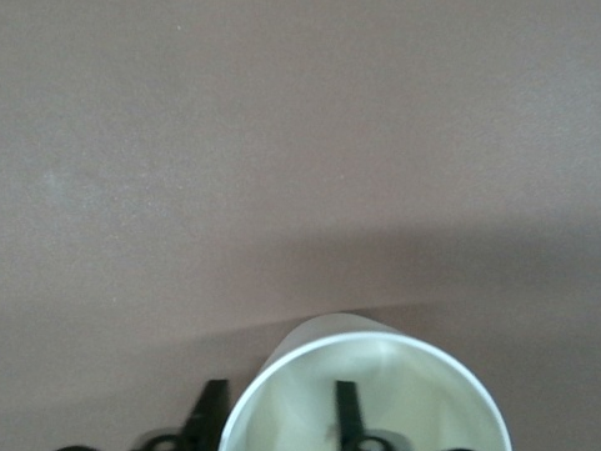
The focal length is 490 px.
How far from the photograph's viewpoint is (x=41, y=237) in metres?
0.20

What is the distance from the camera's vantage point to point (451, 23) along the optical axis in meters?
0.20

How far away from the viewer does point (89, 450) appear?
4.55 inches

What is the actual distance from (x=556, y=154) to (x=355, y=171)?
0.09 metres

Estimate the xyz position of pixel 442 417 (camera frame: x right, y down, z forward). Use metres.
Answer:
(0.049, 0.066, 0.161)

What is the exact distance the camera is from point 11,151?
0.20 metres

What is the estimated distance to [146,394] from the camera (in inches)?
7.83

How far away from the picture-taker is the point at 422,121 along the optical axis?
201 millimetres

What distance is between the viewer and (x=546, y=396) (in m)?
0.20

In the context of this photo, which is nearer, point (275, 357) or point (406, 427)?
point (275, 357)

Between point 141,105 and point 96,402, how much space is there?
124 mm

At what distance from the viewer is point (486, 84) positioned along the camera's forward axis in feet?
0.66

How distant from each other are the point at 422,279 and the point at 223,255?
0.275ft

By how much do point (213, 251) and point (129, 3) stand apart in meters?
0.11

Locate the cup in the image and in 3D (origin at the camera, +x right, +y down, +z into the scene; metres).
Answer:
(406,400), at (0.040, 0.066, 0.179)

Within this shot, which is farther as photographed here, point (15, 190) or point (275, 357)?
point (15, 190)

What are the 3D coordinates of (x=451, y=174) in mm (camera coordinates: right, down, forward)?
(63, -21, 202)

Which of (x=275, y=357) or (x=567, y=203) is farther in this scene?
(x=567, y=203)
